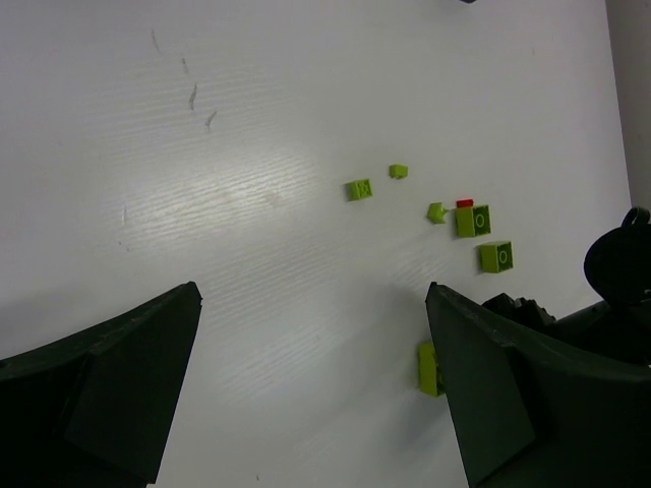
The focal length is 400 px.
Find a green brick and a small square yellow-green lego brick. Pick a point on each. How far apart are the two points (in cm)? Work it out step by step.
Green brick: at (495, 254), depth ~ 43.6 cm
Small square yellow-green lego brick: at (430, 378), depth ~ 38.1 cm
Gap across the image ~ 14.5 cm
Depth gap = 43.6 - 38.1 = 5.5 cm
Distance = sqrt(gap across the image**2 + depth gap**2) = sqrt(14.5**2 + 5.5**2) = 15.5 cm
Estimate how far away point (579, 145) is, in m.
0.603
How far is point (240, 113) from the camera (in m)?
0.285
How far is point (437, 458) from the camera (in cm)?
40.9
